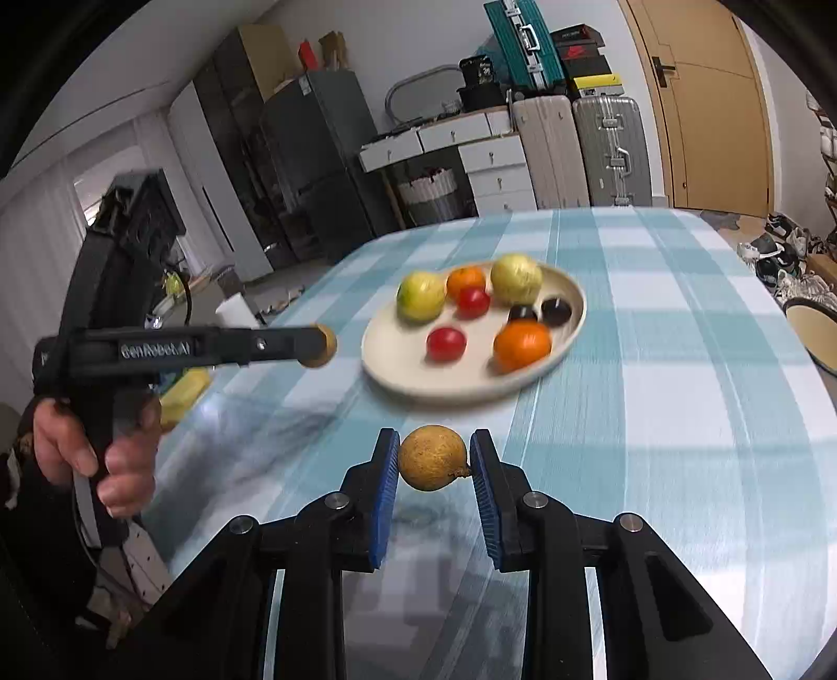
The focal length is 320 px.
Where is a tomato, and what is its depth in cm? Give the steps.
Location: (445, 343)
Endpoints: (426, 344), (465, 344)
Size in pixels = 465 − 426 = 39 px
True size ≈ 3.1 cm
Depth = focal length × true size / size in pixels = 320 × 3.1 / 39 = 25.4 cm
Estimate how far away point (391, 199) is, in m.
1.939
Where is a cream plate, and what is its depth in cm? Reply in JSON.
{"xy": [393, 350], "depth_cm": 29.6}
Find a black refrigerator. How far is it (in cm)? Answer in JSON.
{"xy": [318, 123], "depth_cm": 151.8}
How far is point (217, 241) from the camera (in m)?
2.696
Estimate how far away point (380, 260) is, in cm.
55.2
